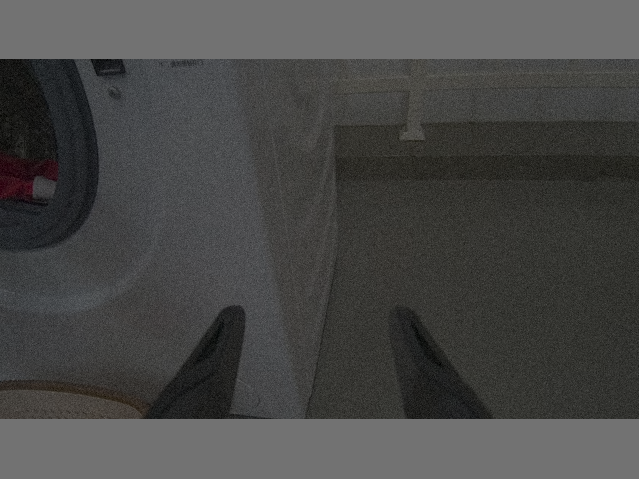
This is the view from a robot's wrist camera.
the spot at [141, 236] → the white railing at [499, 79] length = 91 centimetres
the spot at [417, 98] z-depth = 94 centimetres
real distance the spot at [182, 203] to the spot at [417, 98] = 82 centimetres
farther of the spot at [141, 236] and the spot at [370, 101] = The spot at [370, 101]
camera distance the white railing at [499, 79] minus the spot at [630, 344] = 39 centimetres
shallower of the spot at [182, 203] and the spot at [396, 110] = The spot at [182, 203]
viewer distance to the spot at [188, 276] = 31 centimetres
